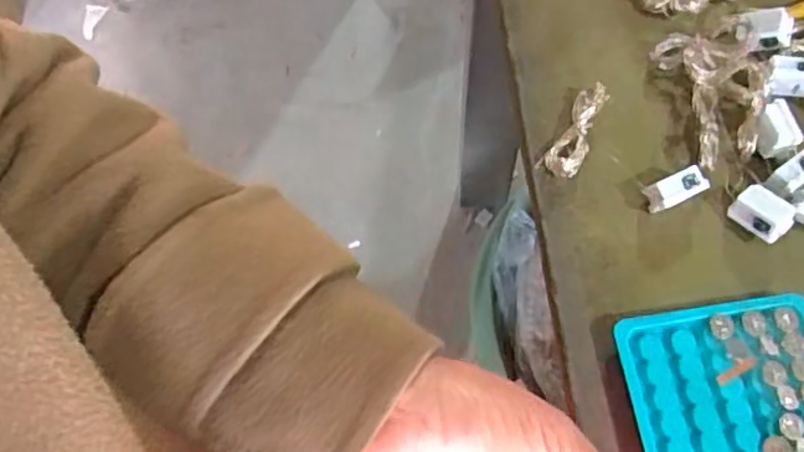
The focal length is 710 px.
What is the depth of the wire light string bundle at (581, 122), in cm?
36.6
